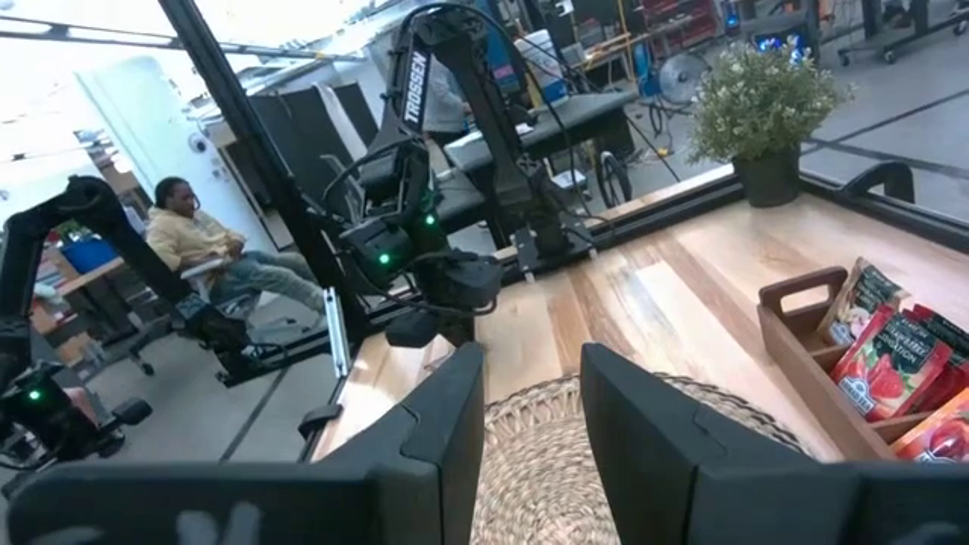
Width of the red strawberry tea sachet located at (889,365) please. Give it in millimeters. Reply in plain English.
From the image, the width of the red strawberry tea sachet located at (889,365) is estimated at 57 mm.
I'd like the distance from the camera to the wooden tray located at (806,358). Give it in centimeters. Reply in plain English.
Seen from the camera, the wooden tray located at (806,358) lies at a depth of 36.6 cm.
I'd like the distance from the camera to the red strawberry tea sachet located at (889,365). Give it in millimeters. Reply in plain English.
Seen from the camera, the red strawberry tea sachet located at (889,365) lies at a depth of 314 mm.
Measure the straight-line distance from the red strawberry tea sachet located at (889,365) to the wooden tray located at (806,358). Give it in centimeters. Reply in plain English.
A straight line from the red strawberry tea sachet located at (889,365) to the wooden tray located at (806,358) would be 5.6 cm long.
